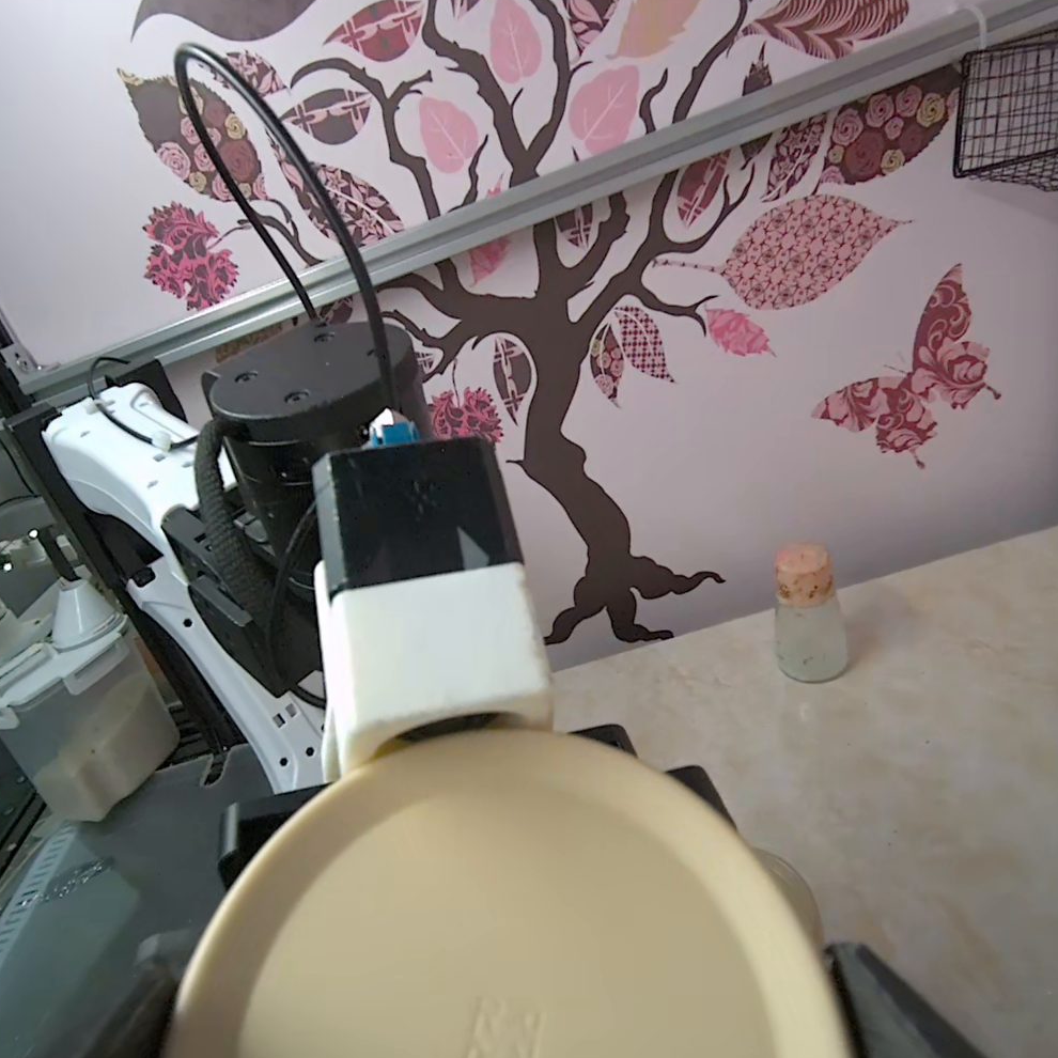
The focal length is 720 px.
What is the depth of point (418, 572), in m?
0.111
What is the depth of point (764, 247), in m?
0.667
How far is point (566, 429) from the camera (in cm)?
74.3
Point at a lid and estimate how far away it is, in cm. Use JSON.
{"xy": [506, 1035], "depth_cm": 8.3}
